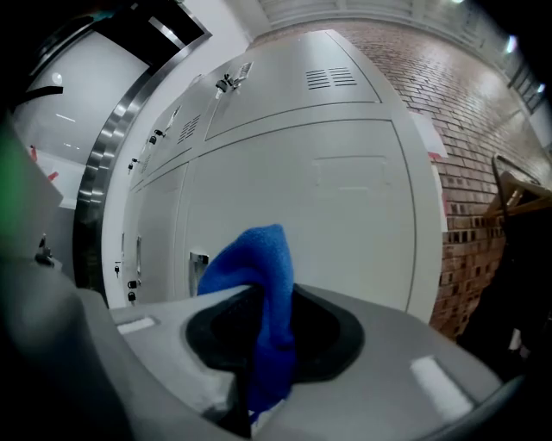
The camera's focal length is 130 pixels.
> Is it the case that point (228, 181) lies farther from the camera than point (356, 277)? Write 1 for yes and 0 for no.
1
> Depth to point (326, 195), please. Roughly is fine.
roughly 109 millimeters
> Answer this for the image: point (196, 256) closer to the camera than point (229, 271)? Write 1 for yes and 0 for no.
0
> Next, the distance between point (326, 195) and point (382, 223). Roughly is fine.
roughly 52 millimeters
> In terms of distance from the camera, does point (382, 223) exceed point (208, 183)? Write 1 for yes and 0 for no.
0
